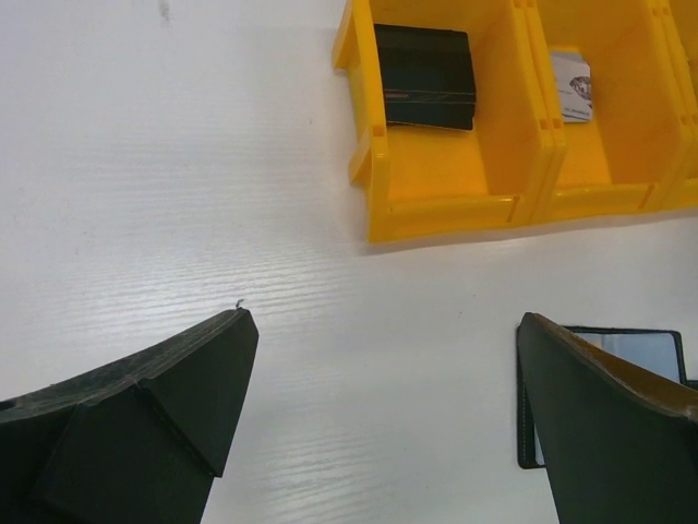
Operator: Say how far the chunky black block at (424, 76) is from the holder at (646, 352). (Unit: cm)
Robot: The distance is about 28.1cm.
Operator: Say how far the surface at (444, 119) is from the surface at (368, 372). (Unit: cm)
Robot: The distance is about 19.3cm.
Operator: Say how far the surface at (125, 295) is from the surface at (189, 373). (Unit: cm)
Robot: The distance is about 22.1cm.
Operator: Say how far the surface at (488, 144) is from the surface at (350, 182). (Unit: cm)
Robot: The distance is about 10.9cm.
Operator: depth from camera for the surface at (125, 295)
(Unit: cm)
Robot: Close to 30.5cm.
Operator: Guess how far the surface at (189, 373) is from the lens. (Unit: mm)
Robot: The surface at (189, 373) sits about 108mm away.
